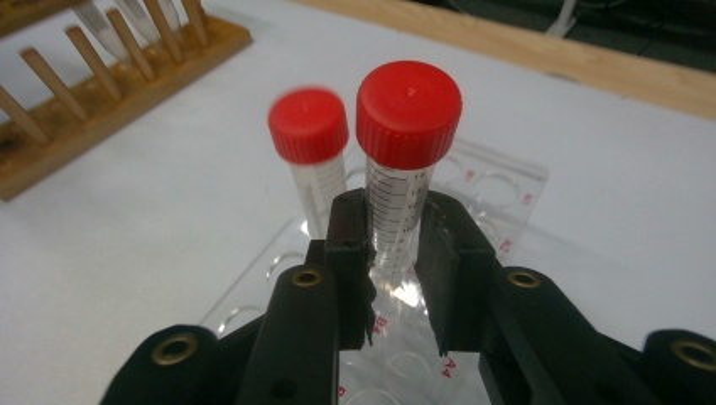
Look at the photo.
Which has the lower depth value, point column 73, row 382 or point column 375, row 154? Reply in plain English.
Point column 375, row 154.
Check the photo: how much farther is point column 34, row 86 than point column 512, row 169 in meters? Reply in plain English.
Just about 0.106 m.
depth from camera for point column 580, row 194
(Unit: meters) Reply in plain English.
It's roughly 0.226 m from the lens.
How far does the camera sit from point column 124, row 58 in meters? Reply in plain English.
The camera is 0.323 m from point column 124, row 58.
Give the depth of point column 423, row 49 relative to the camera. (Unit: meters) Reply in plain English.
It's 0.336 m away.
